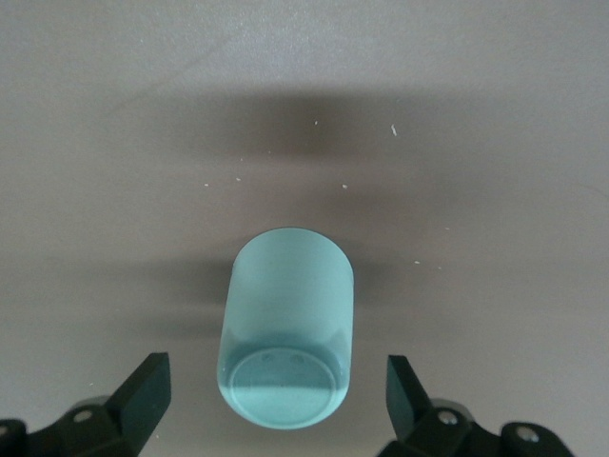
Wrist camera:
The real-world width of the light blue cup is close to 6cm.
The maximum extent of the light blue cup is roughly 10cm.
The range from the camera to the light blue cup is 15cm.
